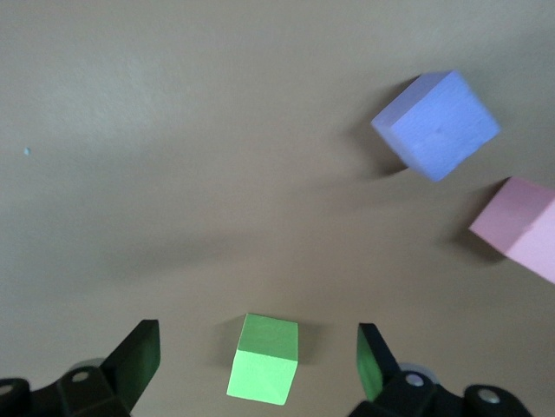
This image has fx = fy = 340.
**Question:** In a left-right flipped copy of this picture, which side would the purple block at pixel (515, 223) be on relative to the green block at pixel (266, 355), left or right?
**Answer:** Left

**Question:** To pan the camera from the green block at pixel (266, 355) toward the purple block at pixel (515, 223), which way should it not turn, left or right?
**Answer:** Left

